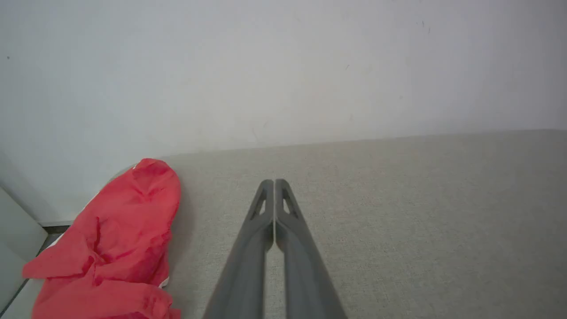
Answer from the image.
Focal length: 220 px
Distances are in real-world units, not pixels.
point column 293, row 134 → point column 112, row 48 length - 456mm.
point column 162, row 271 → point column 194, row 165 length - 220mm.
point column 141, row 276 → point column 223, row 30 length - 450mm.
